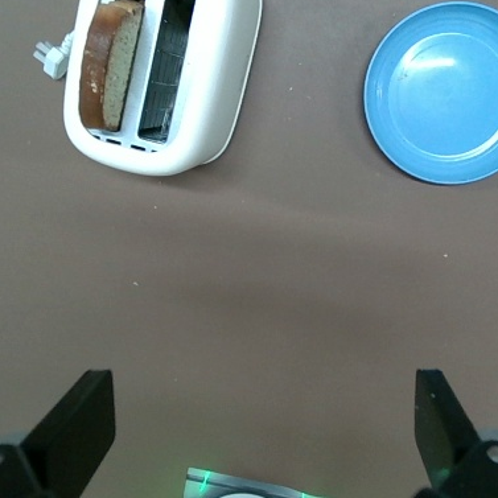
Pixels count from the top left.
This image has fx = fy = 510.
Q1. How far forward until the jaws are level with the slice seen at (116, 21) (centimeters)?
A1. In the pointing direction, the distance still to close between the jaws and the slice seen at (116, 21) is 24.7 centimeters.

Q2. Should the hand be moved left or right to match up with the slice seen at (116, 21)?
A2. To bring the tool in line with the slice seen at (116, 21), nudge it left.

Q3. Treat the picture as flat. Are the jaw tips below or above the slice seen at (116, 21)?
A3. The jaw tips appear below the slice seen at (116, 21) in the picture.

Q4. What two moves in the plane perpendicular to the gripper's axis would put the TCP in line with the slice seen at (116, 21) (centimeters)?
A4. To center the slice seen at (116, 21) on the tool axis, the gripper moves 13.2 centimeters to the left and 16.9 centimeters up.

